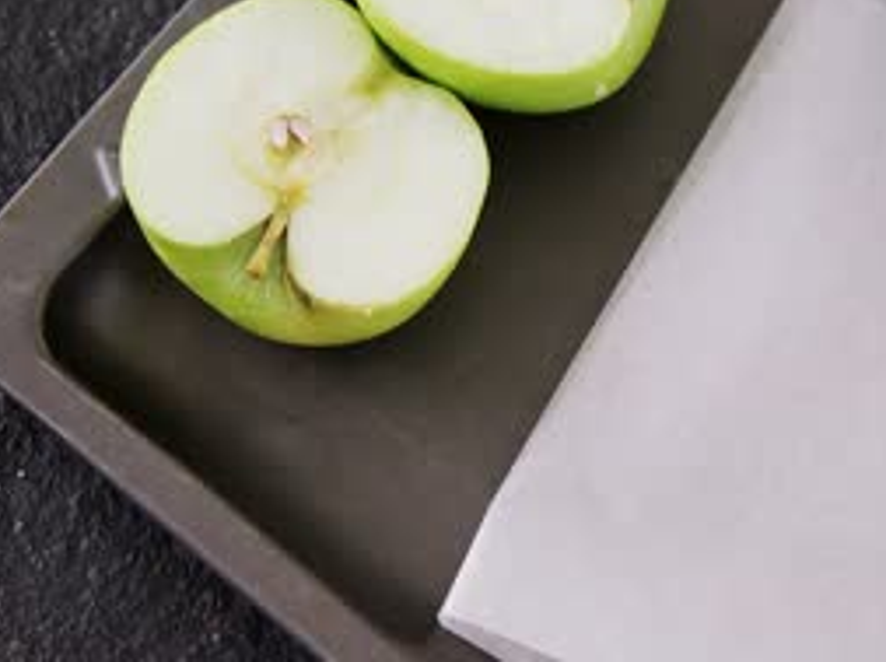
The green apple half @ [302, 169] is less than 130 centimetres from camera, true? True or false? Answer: true
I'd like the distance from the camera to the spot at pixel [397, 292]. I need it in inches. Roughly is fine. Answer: 30 inches
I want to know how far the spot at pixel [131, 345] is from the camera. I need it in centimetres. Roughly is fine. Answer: 79 centimetres
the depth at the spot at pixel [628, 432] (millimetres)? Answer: 787 millimetres
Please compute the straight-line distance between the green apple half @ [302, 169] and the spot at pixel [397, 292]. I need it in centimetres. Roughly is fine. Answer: 3 centimetres
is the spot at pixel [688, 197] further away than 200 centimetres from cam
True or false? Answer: false
